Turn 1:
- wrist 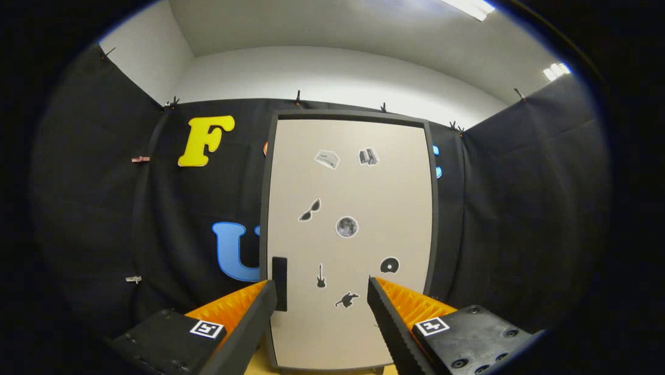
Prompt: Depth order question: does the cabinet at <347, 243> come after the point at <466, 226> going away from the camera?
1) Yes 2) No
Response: 2)

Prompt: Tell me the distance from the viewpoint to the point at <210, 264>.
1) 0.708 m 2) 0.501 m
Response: 1)

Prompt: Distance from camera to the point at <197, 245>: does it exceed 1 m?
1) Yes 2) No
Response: 2)

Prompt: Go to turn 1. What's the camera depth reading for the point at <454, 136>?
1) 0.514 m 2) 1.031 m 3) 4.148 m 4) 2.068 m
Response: 2)

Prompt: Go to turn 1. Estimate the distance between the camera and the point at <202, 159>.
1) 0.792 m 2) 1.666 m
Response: 1)

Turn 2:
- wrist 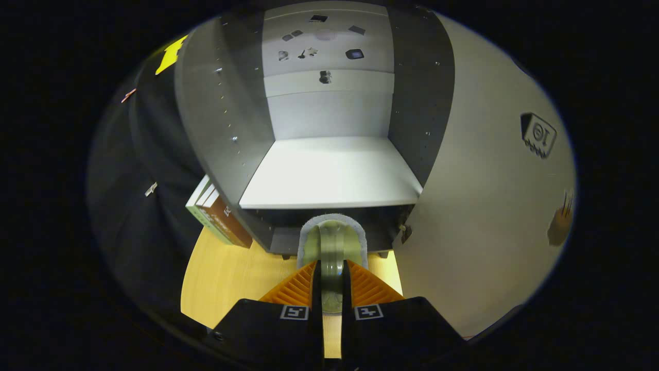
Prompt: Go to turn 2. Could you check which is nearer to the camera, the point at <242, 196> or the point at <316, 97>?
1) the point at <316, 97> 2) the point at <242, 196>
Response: 2)

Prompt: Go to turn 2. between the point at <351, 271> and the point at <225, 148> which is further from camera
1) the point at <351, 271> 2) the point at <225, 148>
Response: 2)

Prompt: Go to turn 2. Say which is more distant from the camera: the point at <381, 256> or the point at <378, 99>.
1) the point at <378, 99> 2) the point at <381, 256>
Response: 2)

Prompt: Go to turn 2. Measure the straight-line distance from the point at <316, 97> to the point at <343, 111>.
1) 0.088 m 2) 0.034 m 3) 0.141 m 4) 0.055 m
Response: 1)

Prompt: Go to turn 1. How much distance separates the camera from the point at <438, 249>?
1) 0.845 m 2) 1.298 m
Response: 1)

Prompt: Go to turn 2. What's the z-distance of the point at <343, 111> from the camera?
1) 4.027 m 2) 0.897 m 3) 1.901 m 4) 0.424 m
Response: 4)

